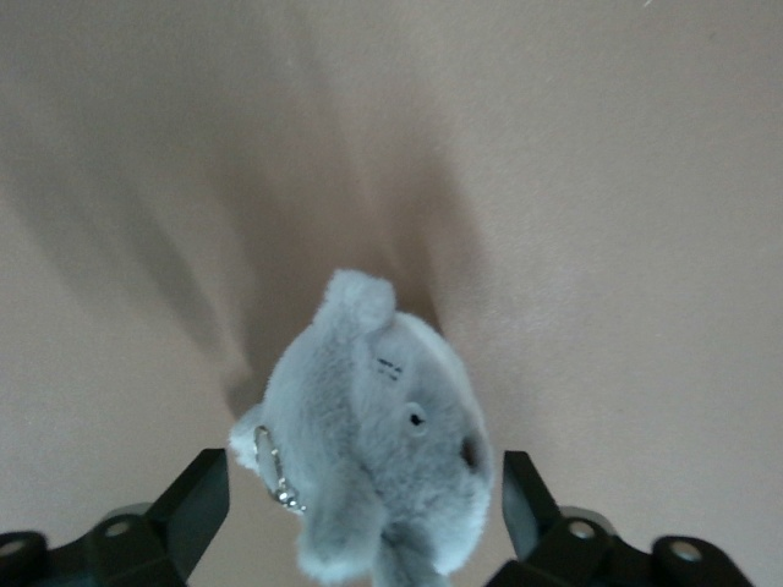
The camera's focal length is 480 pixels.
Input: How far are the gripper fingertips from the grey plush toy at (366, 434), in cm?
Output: 4 centimeters.
